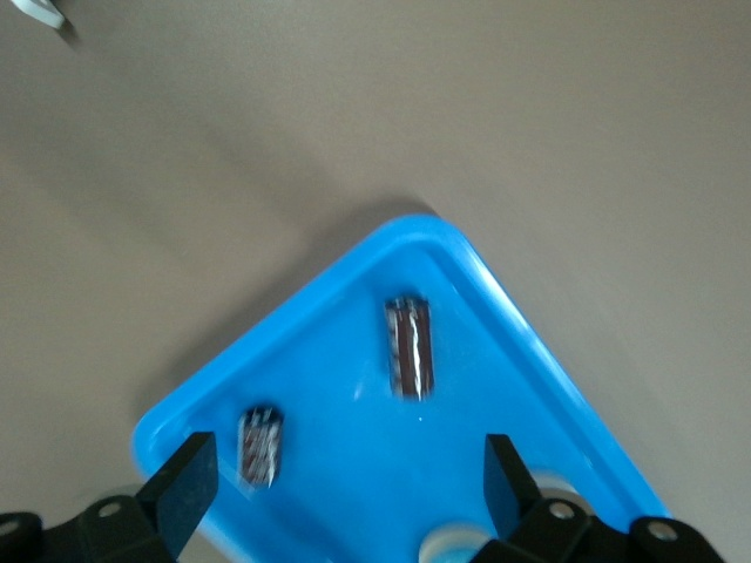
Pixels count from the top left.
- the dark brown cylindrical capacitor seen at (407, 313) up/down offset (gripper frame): 3.5 centimeters up
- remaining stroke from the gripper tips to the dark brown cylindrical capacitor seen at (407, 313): 11.8 centimeters
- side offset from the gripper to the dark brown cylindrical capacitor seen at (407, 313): 2.8 centimeters to the right
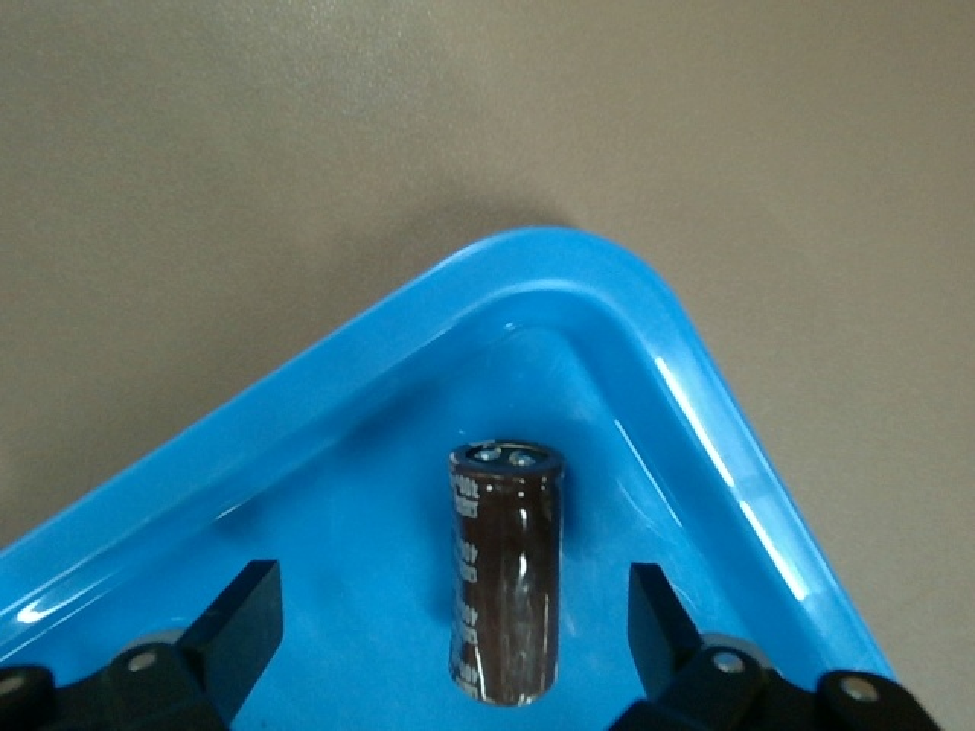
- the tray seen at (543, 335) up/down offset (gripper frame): 7.2 centimeters up
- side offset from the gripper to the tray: 2.4 centimeters to the right
